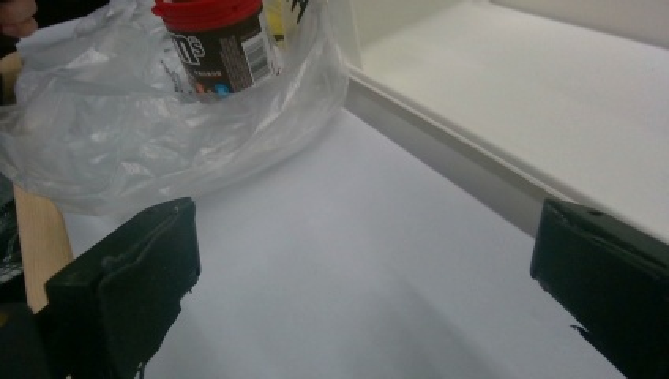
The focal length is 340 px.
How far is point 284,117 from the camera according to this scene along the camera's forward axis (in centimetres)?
16.8

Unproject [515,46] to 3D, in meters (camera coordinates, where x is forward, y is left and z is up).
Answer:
(0.262, -0.139, 0.109)

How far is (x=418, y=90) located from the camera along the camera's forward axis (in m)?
0.235

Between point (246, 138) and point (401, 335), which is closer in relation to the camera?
point (401, 335)

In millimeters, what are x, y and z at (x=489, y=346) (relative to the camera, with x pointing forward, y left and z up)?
(131, -60, -60)

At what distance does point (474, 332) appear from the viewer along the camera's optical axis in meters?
0.134

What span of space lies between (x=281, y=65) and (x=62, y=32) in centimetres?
28.6

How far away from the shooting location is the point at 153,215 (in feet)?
0.246

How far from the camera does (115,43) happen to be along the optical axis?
0.246 m

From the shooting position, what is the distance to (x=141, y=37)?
279mm

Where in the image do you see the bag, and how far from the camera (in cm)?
[158, 135], 18.0 cm

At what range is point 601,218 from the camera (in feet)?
0.244

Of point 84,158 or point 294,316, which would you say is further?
point 84,158

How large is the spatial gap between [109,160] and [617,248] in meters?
0.203

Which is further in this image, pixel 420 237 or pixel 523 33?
pixel 523 33

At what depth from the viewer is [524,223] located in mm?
158

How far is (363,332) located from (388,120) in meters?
0.122
